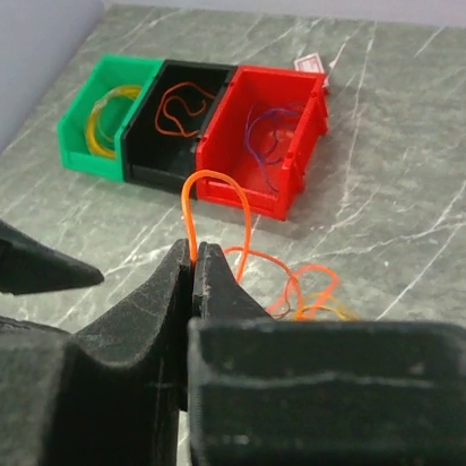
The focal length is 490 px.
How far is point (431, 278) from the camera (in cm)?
50.4
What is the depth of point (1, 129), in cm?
87.1
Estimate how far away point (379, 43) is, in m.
0.691
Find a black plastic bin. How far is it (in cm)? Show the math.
Location: (157, 152)
Edges: (144, 185), (195, 62)
Apparent size = √((195 - 144)² + (185 - 62)²) = 133 px
Actual size ≈ 18.4 cm
Distance from the camera = focal length · actual size / apparent size = 490 · 18.4 / 133 = 67.8 cm
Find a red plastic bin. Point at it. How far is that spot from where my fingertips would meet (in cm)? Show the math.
Where the fingertips would meet: pixel (199, 254), depth ≈ 14.9 cm
Red plastic bin: pixel (270, 106), depth ≈ 66.9 cm
Ahead = object depth - fingertip depth = 66.9 - 14.9 = 52.0 cm
Right of the fingertips ≈ 7.8 cm
Down from the fingertips ≈ -13.5 cm
Straight-line distance = √(ahead² + right² + down²) = √(52.0² + 7.8² + (-13.5)²) = 54.3 cm
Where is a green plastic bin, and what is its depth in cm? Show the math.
Location: (120, 70)
Edges: (83, 172), (123, 56)
Apparent size = √((123 - 83)² + (172 - 56)²) = 123 px
Actual size ≈ 18.7 cm
Distance from the camera = focal length · actual size / apparent size = 490 · 18.7 / 123 = 74.5 cm
